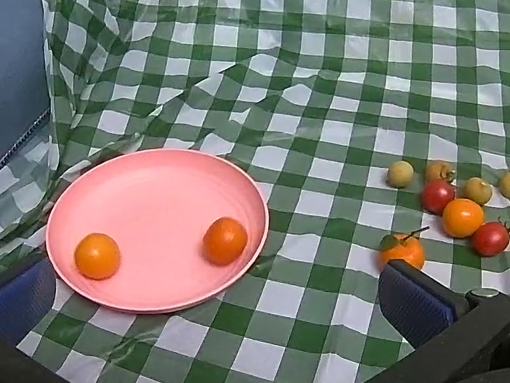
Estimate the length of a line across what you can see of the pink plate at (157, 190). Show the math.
Actual size ~ 19.7 cm
Opposite edges: (45, 231), (267, 231)
Size in pixels = 267 - 45 = 222 px
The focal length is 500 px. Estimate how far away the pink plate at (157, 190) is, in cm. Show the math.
Depth = focal length * actual size / size in pixels = 500 * 19.7 / 222 = 44.4 cm
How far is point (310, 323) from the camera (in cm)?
36.5
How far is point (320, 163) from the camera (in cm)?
52.2
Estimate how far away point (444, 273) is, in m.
0.387
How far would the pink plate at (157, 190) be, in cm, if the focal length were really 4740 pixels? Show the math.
Depth = focal length * actual size / size in pixels = 4740 * 19.7 / 222 = 420.6 cm
